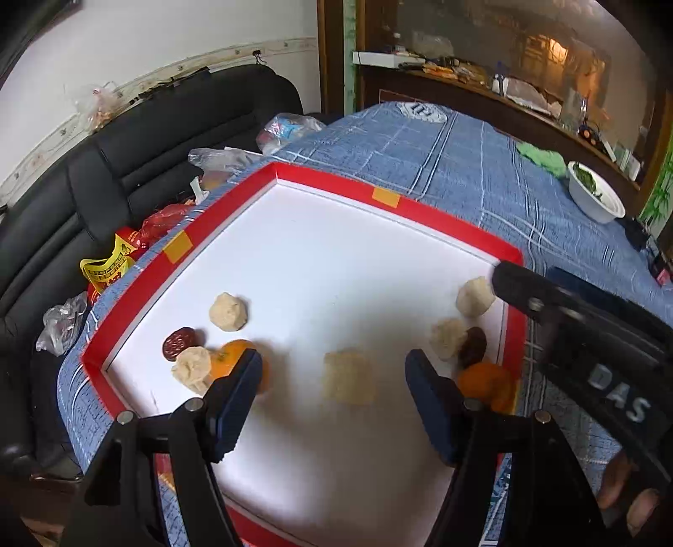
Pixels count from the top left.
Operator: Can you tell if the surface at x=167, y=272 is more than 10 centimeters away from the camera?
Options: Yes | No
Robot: Yes
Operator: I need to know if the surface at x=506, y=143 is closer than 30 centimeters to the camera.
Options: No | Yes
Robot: No
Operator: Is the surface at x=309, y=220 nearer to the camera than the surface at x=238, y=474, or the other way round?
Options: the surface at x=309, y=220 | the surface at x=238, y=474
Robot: the surface at x=238, y=474
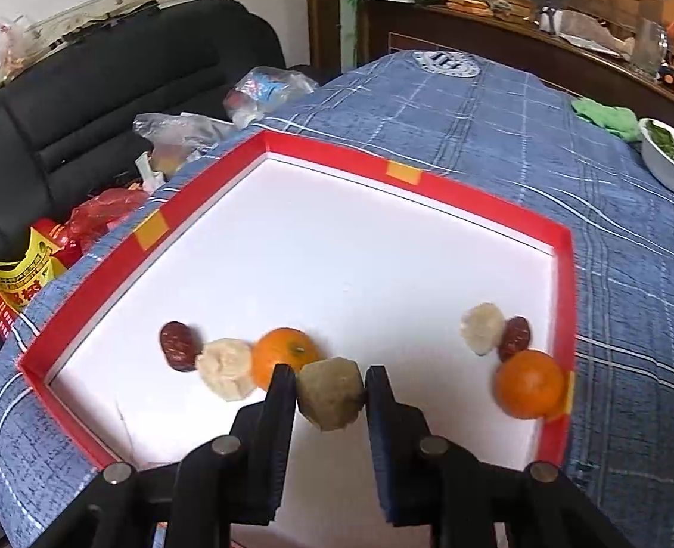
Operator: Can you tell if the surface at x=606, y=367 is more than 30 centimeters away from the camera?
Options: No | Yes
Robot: No
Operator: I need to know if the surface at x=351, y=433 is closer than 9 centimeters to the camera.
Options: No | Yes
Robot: No
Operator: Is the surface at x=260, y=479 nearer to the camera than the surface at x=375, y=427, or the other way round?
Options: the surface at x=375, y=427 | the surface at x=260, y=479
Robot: the surface at x=260, y=479
